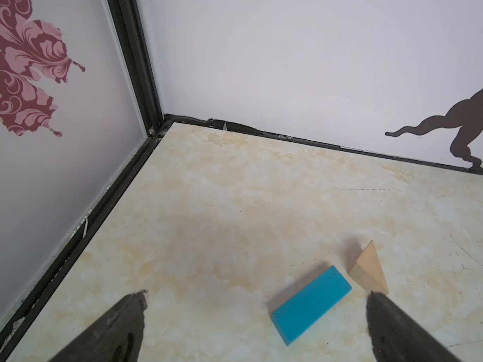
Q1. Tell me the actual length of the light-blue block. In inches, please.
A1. About 3.6 in, I think.

